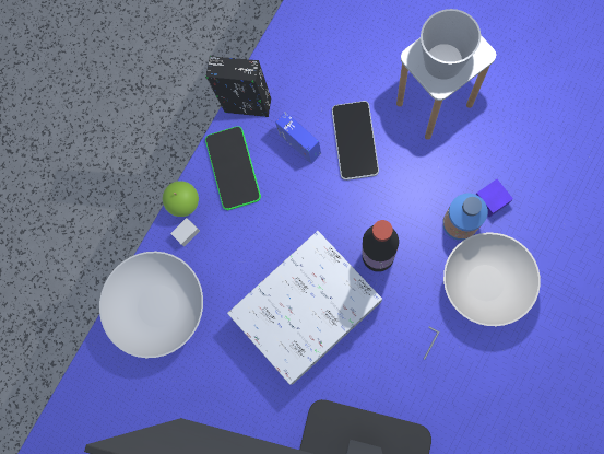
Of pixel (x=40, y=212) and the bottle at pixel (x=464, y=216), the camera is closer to the bottle at pixel (x=464, y=216).
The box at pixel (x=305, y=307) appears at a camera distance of 112.2 cm.
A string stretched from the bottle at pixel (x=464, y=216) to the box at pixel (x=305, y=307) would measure 31.4 cm.
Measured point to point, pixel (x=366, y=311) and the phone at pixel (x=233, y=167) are 38.1 cm apart.
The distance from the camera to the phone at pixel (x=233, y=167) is 124.4 cm.
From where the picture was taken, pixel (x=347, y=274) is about 112.8 cm away.
